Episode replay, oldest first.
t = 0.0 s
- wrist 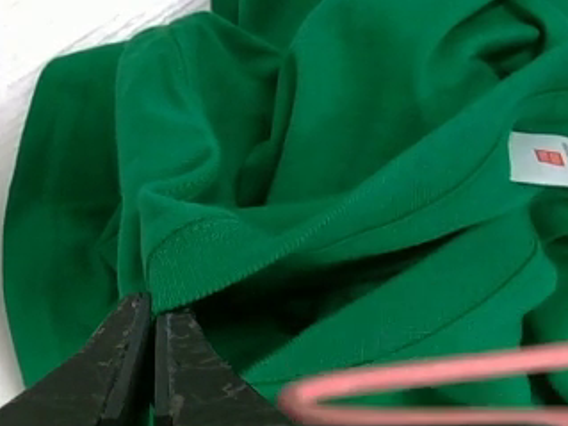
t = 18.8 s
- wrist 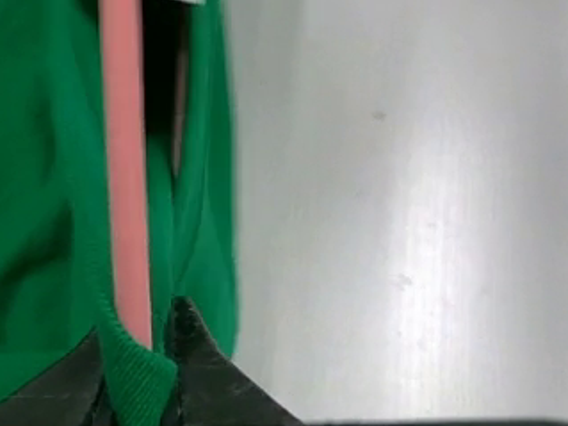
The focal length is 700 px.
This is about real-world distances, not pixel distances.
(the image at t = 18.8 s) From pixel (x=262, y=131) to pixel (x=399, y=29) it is 9.5 cm.
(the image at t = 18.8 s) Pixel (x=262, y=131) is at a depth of 35.5 cm.
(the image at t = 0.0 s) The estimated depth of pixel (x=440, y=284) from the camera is 19.8 cm.
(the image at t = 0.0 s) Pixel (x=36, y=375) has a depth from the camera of 24.3 cm.
